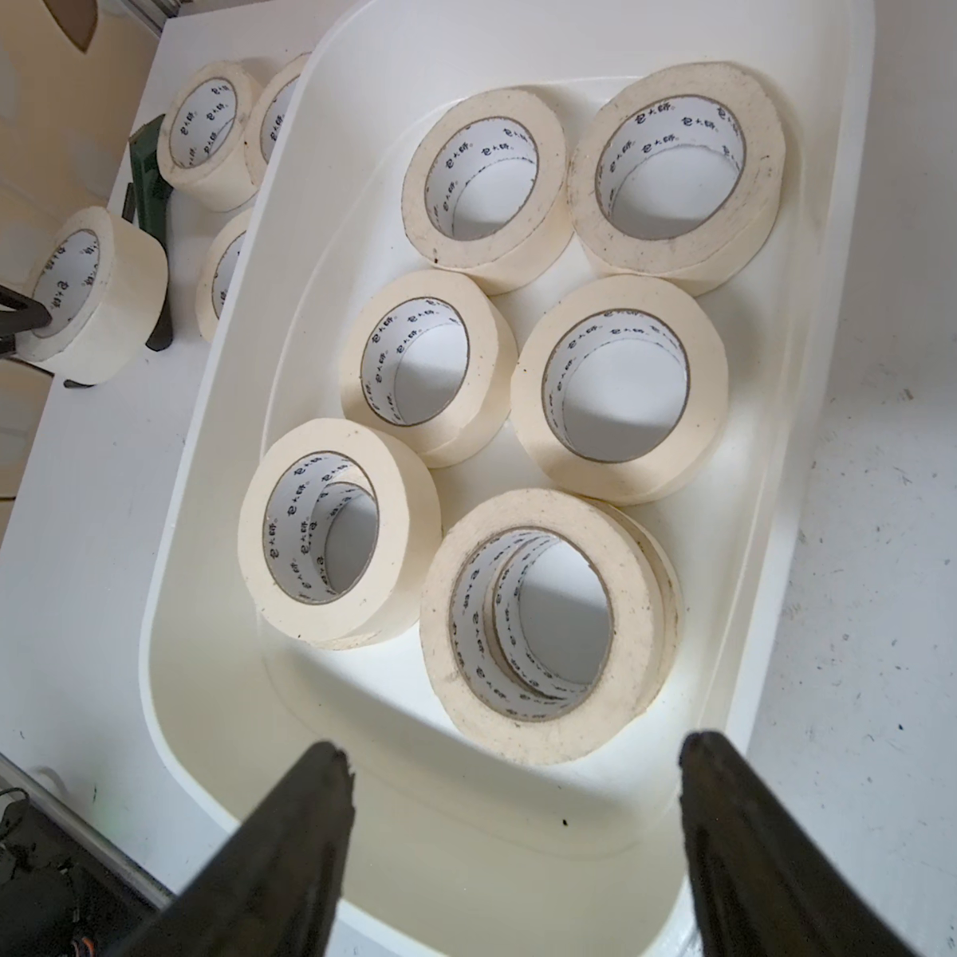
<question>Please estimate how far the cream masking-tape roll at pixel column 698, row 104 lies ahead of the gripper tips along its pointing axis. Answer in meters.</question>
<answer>Approx. 0.289 m</answer>
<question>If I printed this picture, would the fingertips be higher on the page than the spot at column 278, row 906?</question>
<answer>Yes</answer>
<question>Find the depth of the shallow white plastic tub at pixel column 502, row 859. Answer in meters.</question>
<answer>Approx. 0.293 m</answer>
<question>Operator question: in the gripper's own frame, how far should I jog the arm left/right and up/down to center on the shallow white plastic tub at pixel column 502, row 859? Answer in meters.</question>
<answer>Left by 0.004 m, down by 0.220 m</answer>
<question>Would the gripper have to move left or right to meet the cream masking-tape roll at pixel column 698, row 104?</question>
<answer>Right</answer>
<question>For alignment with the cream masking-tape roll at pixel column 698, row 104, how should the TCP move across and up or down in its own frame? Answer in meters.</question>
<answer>Right by 0.103 m, up by 0.125 m</answer>
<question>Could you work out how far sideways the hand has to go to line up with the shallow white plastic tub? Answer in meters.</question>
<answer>Left by 0.004 m</answer>
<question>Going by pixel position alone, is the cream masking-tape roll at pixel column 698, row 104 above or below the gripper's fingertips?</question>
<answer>Above</answer>
